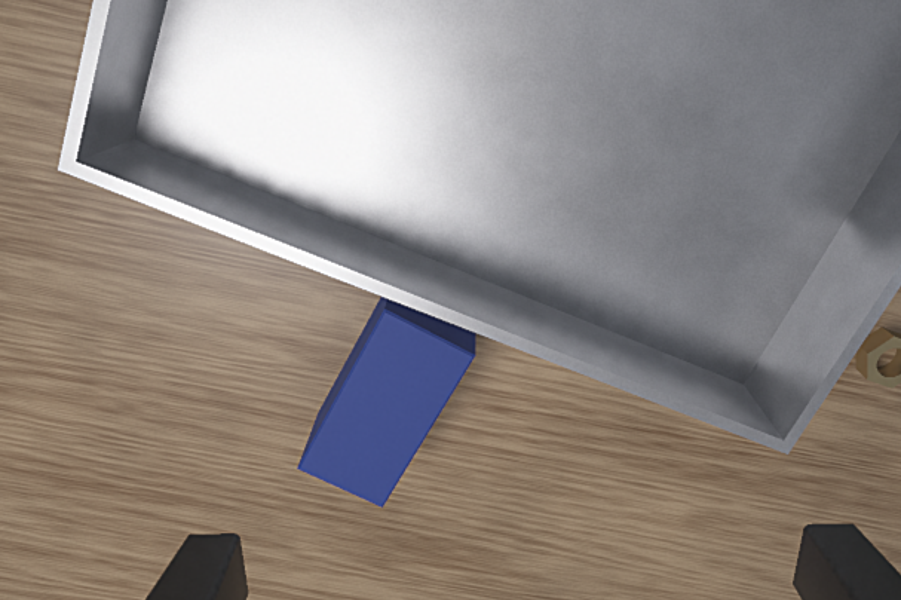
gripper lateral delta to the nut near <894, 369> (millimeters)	160 right
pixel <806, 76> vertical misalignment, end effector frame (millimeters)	62 up
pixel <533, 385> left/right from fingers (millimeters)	19 right
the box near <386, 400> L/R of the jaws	left
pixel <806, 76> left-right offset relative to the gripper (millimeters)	108 right
